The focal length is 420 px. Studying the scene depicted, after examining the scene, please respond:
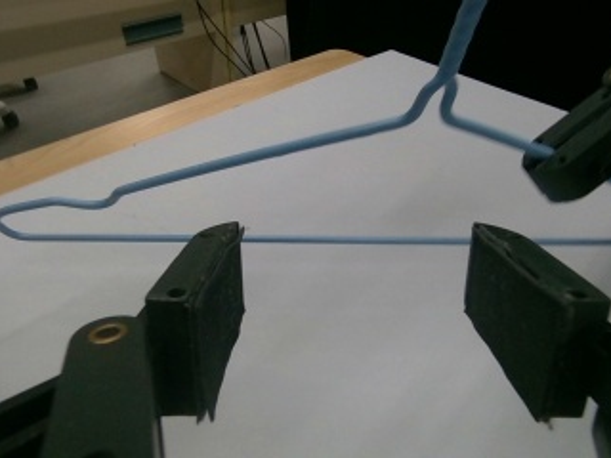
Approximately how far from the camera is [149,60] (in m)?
2.036

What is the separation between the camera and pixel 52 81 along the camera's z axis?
1.831m

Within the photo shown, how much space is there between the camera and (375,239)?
0.303 metres

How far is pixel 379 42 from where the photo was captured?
113.6cm

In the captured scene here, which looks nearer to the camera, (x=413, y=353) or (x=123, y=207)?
(x=413, y=353)

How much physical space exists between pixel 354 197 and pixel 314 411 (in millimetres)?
179

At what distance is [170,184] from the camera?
1.149ft

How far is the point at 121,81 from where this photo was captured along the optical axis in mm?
1845

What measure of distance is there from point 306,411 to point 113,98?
1819 millimetres

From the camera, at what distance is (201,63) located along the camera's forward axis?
5.444 ft

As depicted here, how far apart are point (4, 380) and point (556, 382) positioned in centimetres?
25.8

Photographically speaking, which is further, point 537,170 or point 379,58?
point 379,58

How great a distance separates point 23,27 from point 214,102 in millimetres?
981

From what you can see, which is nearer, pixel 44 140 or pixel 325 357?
pixel 325 357

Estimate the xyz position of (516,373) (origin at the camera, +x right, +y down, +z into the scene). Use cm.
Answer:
(4.2, 2.9, 8.1)

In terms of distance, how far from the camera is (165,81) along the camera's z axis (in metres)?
1.854

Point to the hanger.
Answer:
(289, 151)

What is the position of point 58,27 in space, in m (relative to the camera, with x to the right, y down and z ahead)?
(-0.701, -0.572, 1.176)
